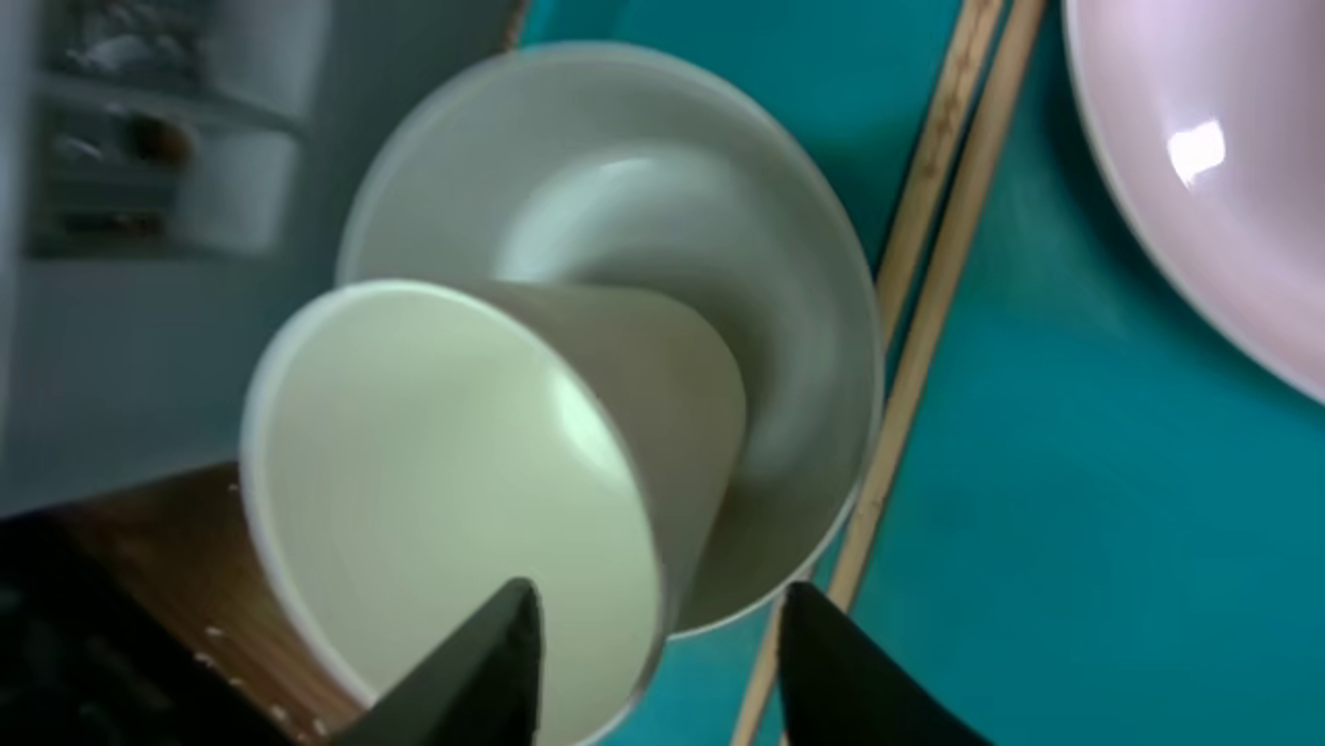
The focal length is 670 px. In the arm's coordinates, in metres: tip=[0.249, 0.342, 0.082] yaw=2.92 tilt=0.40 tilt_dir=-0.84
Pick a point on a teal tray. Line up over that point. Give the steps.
Teal tray: pixel (1092, 597)
Going straight down, the gripper lands at: (762, 450)
Gap right in the picture ≈ 0.077 m
Gap up in the picture ≈ -0.029 m
Picture right, in the arm's axes = (cos(yaw), sin(yaw)) = (cos(2.92), sin(2.92)) = (-0.976, 0.220)
Picture up, in the arm's axes = (-sin(yaw), cos(yaw)) = (-0.220, -0.976)
Move = gap right × picture right + gap up × picture up = 0.077 × (-0.976, 0.220) + (-0.029) × (-0.220, -0.976) = (-0.069, 0.045) m
Target = tip + move = (0.249, 0.342) + (-0.069, 0.045) = (0.180, 0.387) m
Length of the move = √((-0.069)² + 0.045²) = 0.082 m
Lined up to begin with (within 0.02 m)? 0.082 ≥ 0.02, so no
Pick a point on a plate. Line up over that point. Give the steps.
Plate: pixel (586, 166)
Going straight down, the gripper lands at: (762, 450)
Gap right in the picture ≈ -0.048 m
Gap up in the picture ≈ 0.070 m
Picture right, in the arm's axes = (cos(yaw), sin(yaw)) = (cos(2.92), sin(2.92)) = (-0.976, 0.220)
Picture up, in the arm's axes = (-sin(yaw), cos(yaw)) = (-0.220, -0.976)
Move = gap right × picture right + gap up × picture up = -0.048 × (-0.976, 0.220) + 0.070 × (-0.220, -0.976) = (0.031, -0.079) m
Target = tip + move = (0.249, 0.342) + (0.031, -0.079) = (0.280, 0.263) m
Length of the move = √(0.031² + (-0.079)²) = 0.085 m
Lined up to begin with (within 0.02 m)? 0.085 ≥ 0.02, so no
